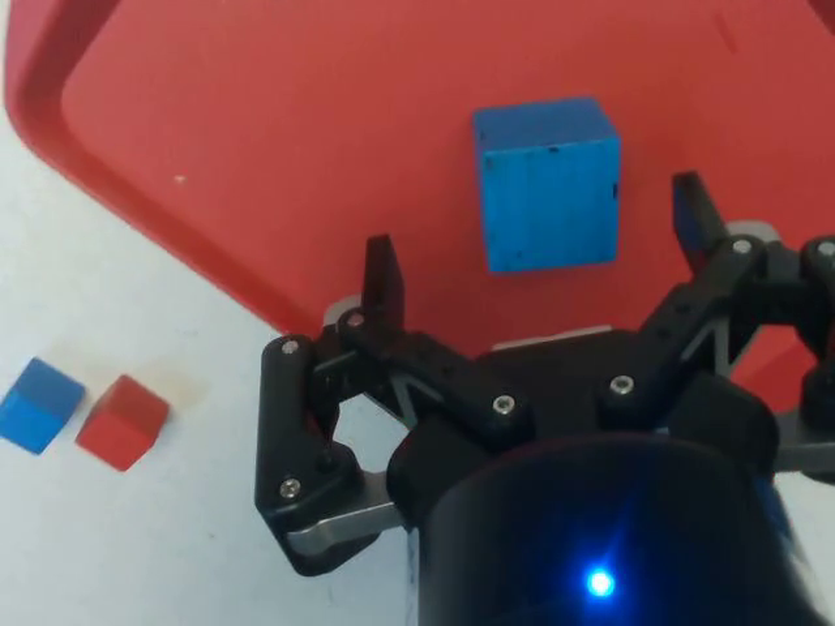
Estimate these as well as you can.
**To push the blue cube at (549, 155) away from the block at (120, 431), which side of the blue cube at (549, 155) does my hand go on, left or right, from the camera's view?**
left

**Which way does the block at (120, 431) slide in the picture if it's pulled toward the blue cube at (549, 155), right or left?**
right

